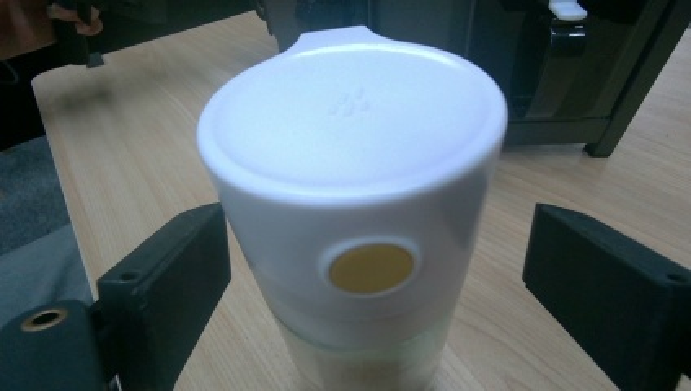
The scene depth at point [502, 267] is 0.186m.
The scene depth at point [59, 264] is 0.297m.
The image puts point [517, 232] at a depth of 0.204m.
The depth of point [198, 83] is 0.373m.
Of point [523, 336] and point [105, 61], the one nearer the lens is point [523, 336].
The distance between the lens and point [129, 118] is 0.329m.
